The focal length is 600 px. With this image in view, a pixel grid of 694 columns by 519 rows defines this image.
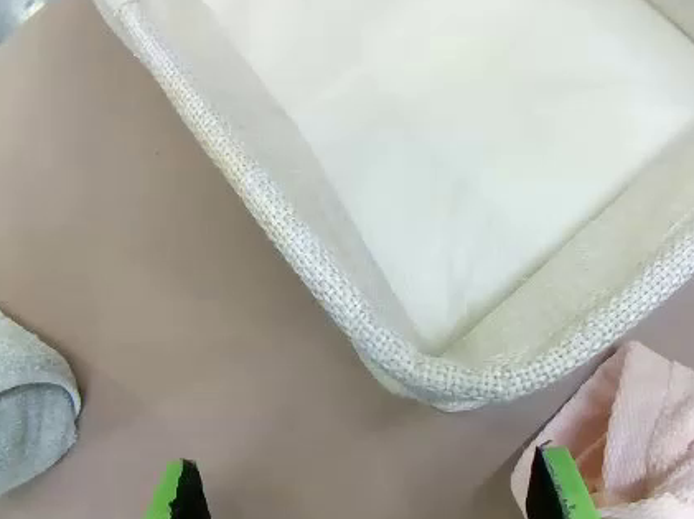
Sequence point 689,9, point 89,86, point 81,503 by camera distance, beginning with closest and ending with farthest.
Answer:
1. point 689,9
2. point 81,503
3. point 89,86

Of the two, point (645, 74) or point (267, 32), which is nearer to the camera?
point (645, 74)

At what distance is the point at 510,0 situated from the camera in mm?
259

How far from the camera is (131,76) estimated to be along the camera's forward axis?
0.288m

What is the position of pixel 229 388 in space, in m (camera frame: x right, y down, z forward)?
(-0.051, 0.055, 0.250)

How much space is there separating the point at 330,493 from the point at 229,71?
0.605 ft

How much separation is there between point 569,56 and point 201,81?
0.590ft

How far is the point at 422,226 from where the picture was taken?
0.244 m

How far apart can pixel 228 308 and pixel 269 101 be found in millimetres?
94

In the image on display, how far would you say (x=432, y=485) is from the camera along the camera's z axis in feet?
0.755

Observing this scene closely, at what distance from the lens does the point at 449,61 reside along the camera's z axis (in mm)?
257

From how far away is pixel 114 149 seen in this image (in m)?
0.281

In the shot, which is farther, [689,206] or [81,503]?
[81,503]

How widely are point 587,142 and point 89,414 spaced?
0.846 feet

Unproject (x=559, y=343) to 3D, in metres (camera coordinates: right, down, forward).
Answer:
(0.039, 0.015, 0.103)

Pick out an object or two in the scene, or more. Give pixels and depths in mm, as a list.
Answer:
- pink towel [681,465]: 153 mm

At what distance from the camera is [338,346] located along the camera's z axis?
0.246m

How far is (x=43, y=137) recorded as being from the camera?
0.290 metres
